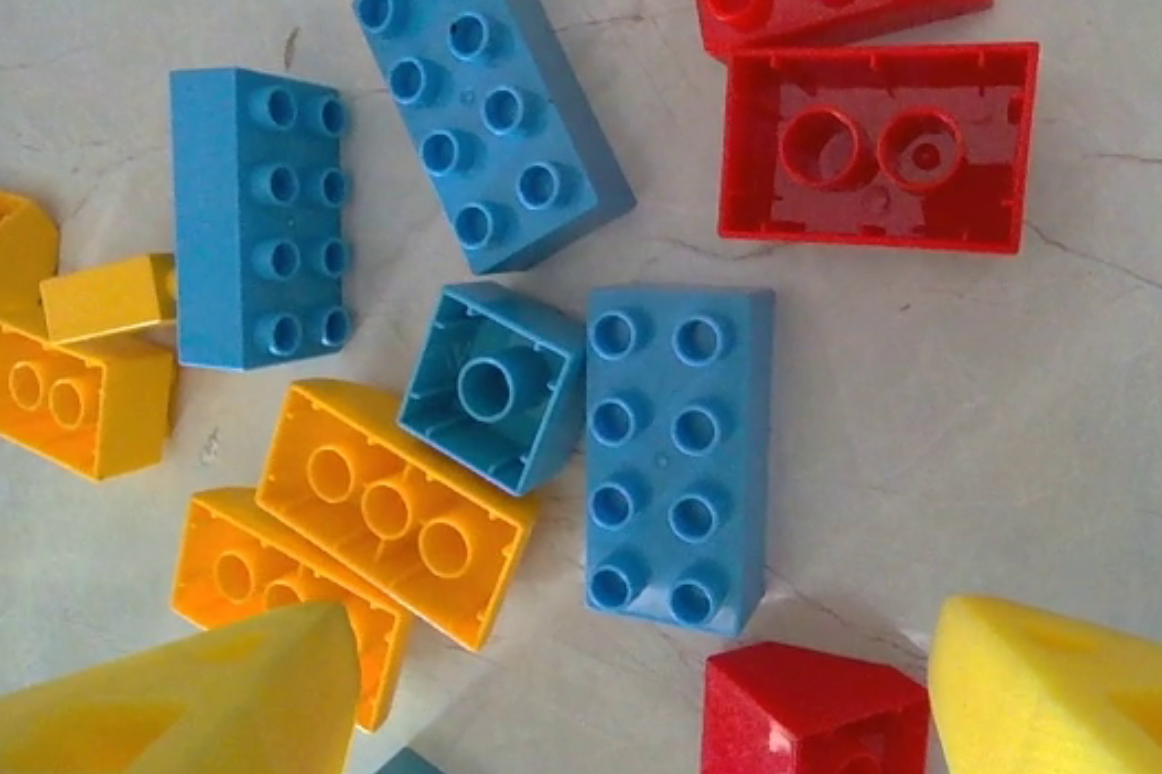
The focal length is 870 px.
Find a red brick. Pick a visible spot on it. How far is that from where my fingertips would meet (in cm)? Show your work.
Where the fingertips would meet: pixel (640, 645), depth ≈ 9.3 cm
Red brick: pixel (803, 739), depth ≈ 14.5 cm
Forward = object depth − fingertip depth = 14.5 − 9.3 = 5.2 cm
Right of the fingertips ≈ 2.8 cm
Down from the fingertips ≈ 3.6 cm
Total distance = √(forward² + right² + down²) = √(5.2² + 2.8² + 3.6²) = 6.9 cm
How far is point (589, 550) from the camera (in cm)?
16.8
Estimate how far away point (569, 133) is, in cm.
16.3
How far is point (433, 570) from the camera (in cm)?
18.1
